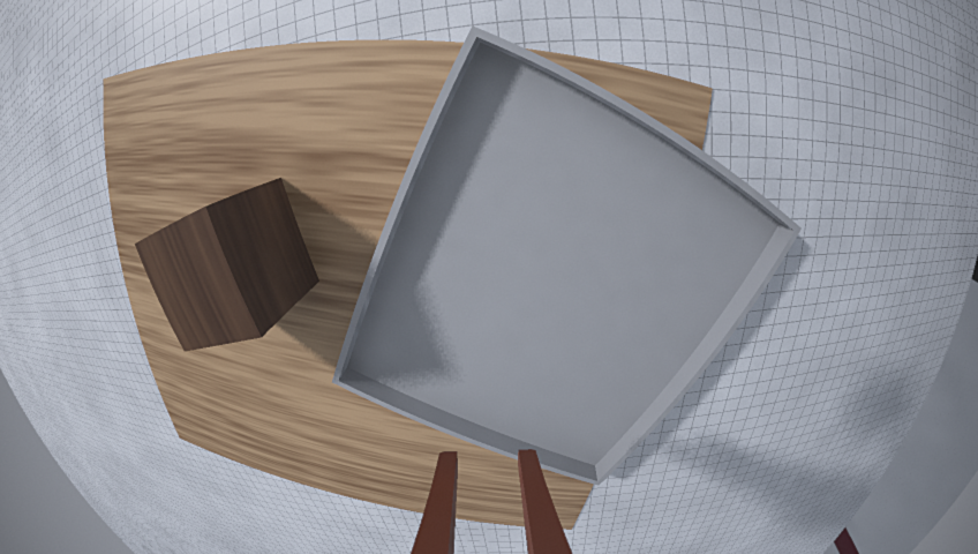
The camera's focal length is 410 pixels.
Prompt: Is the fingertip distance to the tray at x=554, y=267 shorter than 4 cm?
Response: no

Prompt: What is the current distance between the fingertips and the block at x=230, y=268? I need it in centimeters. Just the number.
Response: 10.9

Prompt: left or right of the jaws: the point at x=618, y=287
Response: right

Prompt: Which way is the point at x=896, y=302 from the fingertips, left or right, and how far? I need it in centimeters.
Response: 25.6 right

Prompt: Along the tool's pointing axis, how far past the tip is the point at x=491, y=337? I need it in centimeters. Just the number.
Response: 7.1

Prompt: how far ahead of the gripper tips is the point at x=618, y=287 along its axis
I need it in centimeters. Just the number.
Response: 6.2

